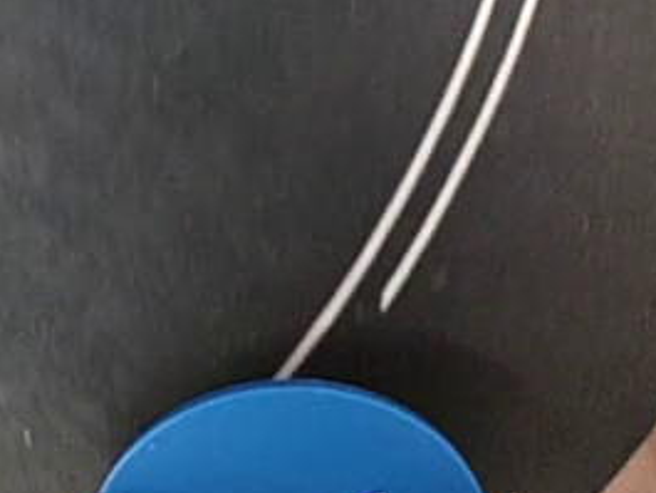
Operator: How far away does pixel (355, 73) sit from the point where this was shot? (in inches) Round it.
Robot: 4
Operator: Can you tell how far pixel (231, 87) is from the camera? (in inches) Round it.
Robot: 4
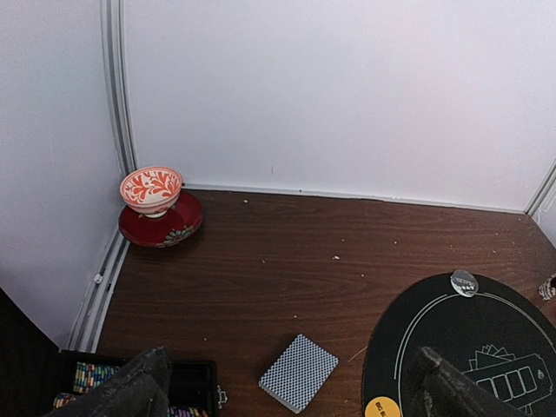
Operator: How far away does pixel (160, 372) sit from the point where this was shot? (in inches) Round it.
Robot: 4
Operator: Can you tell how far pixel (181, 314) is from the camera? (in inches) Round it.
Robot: 15
